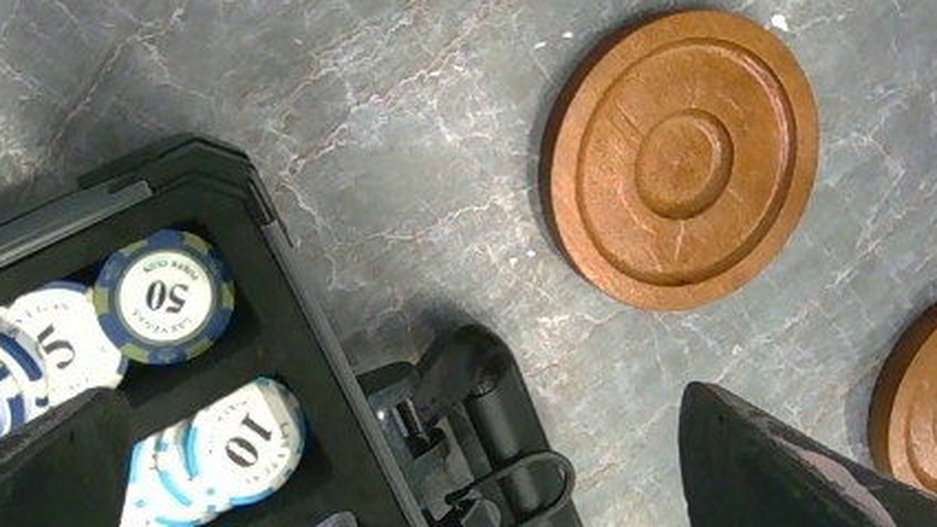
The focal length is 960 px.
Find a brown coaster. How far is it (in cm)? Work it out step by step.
Pixel: (686, 124)
Opposite edges: (681, 14), (681, 307)
Size in the image = 307 - 14 = 293 px
Physical size: about 10.7 cm
Depth = focal length * physical size / size in the image = 960 * 10.7 / 293 = 35.1 cm
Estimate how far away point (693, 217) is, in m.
0.354
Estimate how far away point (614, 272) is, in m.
0.348
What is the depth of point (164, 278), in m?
0.272
